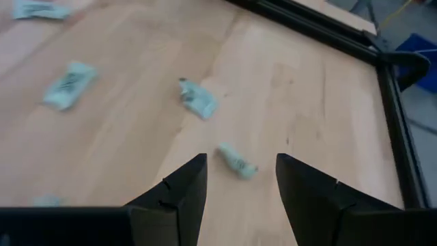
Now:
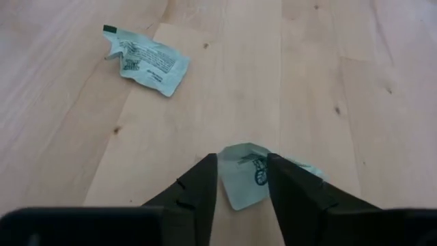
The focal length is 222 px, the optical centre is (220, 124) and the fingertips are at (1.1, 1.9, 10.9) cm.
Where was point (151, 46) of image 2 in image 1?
[201, 91]
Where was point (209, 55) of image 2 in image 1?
[226, 101]
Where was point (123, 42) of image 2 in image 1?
[188, 87]
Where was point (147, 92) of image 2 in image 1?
[194, 115]
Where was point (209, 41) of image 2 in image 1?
[227, 93]
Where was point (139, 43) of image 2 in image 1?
[195, 88]
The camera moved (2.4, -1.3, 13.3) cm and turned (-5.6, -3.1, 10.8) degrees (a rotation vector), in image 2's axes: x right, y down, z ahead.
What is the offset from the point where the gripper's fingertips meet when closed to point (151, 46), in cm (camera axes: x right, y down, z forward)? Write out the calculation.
Match in image 1: (201, 91)
Lens distortion: small
Corrected for the turn = (201, 91) rotated by (5.6, 3.1, -10.8) degrees = (205, 72)
Parallax in x = 205 − 151 = 54 px
Pixels from centre = 205 − 220 = -15 px
Depth = (focal length × move right − pixels from centre × move ahead) ÷ parallax = (222 × 2.4 − (-15) × 13.3) ÷ 54 = (532.8 − (-199.5)) ÷ 54 = 732.3 ÷ 54 = 13.6 cm
Right of the camera = (x − centre x) × depth ÷ focal length = (151 − 220) × 13.6 ÷ 222 = -4.2 cm
Down from the camera = (y − centre y) × depth ÷ focal length = (46 − 124) × 13.6 ÷ 222 = -4.8 cm
Offset = (right, down, depth) − fingertips = (-4.2, -4.8, 13.6) − (1.1, 1.9, 10.9) = (-5.3, -6.7, 2.7) cm
Would closing now pinch that exact spot? no
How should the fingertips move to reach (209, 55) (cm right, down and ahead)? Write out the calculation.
Match in image 1: (226, 101)
Lens distortion: small
Corrected for the turn = (226, 101) rotated by (5.6, 3.1, -10.8) degrees = (232, 77)
Parallax in x = 232 − 209 = 23 px
Pixels from centre = 232 − 220 = 12 px
Depth = (focal length × move right − pixels from centre × move ahead) ÷ parallax = (222 × 2.4 − 12 × 13.3) ÷ 23 = (532.8 − 159.6) ÷ 23 = 373.2 ÷ 23 = 16.2 cm
Right of the camera = (x − centre x) × depth ÷ focal length = (209 − 220) × 16.2 ÷ 222 = -0.8 cm
Down from the camera = (y − centre y) × depth ÷ focal length = (55 − 124) × 16.2 ÷ 222 = -5.0 cm
Offset = (right, down, depth) − fingertips = (-0.8, -5.0, 16.2) − (1.1, 1.9, 10.9) = (-1.9, -6.9, 5.3) cm
Would closing now pinch that exact spot? no
